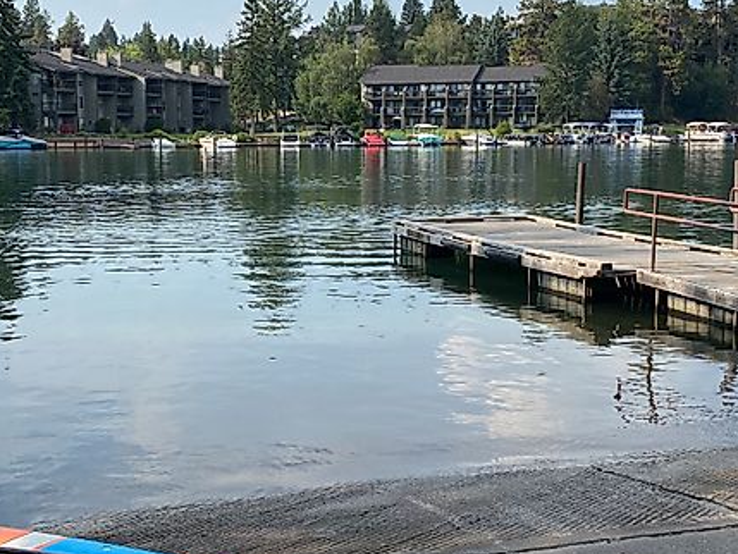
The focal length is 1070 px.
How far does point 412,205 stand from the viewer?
138 feet

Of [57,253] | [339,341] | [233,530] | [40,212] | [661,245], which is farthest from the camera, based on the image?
[40,212]

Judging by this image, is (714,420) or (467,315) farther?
(467,315)

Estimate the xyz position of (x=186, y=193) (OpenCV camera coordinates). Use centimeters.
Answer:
(-811, -371, 4719)

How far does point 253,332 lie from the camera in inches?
649

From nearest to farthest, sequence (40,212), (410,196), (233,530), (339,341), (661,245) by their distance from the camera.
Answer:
1. (233,530)
2. (339,341)
3. (661,245)
4. (40,212)
5. (410,196)

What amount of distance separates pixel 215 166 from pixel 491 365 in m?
60.9

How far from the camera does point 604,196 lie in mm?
48018

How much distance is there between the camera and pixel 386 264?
2479 cm

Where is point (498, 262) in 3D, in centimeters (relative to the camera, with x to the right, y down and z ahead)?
(285, -33, 2397)

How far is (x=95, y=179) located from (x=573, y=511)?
2050 inches

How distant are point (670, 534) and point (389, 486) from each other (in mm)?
2287

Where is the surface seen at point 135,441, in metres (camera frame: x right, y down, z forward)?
(-2.39, 1.68, 10.83)

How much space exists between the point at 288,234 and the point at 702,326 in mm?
15517

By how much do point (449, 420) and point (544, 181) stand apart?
48.4 meters

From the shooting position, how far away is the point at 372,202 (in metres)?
43.6

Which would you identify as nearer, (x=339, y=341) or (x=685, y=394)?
(x=685, y=394)

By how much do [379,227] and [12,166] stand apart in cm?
4359

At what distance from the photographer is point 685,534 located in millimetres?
7009

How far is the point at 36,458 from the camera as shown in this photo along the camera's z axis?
10224 millimetres

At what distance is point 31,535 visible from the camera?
6509 millimetres

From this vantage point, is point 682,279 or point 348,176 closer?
point 682,279

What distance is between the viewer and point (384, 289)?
21067 mm
